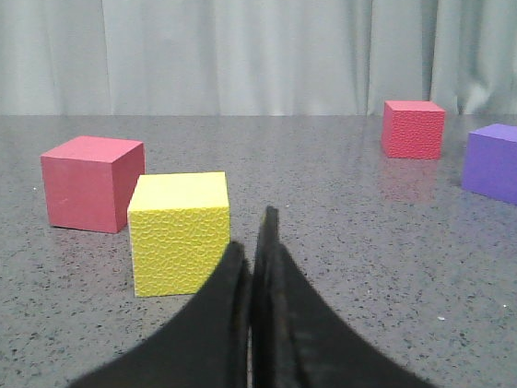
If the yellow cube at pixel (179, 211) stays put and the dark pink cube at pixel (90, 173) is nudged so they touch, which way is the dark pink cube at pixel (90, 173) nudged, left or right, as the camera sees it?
Right.
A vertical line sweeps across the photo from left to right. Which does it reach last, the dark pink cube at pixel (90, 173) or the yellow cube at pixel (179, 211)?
The yellow cube.
